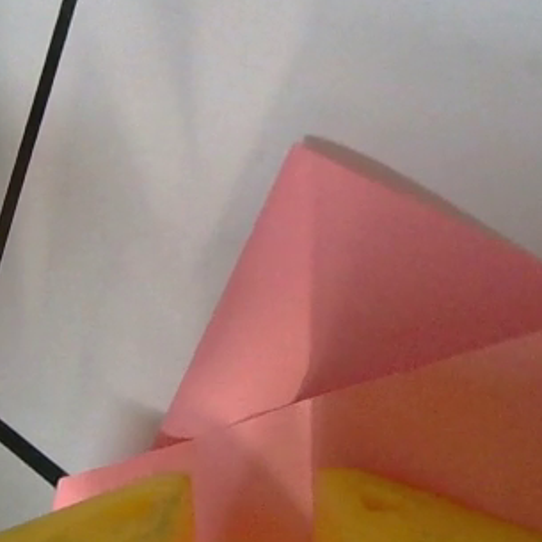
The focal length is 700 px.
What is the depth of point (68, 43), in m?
0.129
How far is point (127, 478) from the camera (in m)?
0.113
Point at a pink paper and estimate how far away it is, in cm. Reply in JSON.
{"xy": [434, 329], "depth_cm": 8.6}
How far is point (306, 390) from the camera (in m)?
0.095
